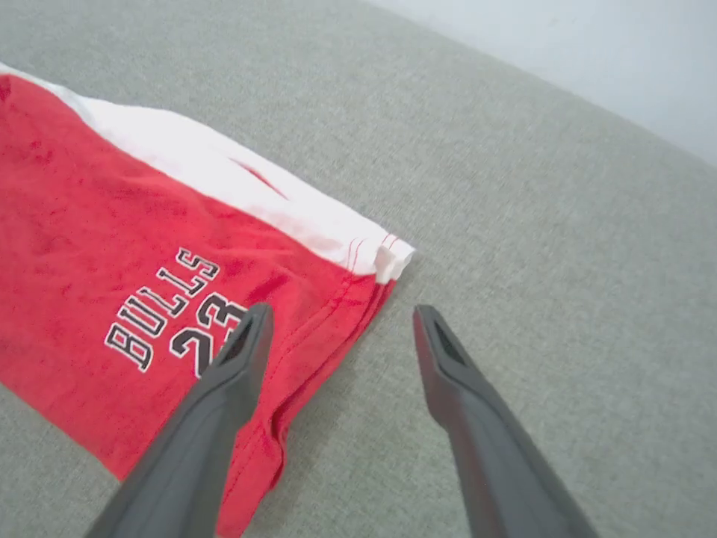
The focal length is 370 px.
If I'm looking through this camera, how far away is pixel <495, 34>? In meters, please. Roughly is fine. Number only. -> 0.43
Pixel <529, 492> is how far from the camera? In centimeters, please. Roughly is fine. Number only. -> 6
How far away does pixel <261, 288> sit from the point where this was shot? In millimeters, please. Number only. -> 173
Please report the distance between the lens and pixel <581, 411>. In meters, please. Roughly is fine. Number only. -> 0.17
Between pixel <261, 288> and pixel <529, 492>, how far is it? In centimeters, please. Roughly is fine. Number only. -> 14
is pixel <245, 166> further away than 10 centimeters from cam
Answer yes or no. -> Yes.
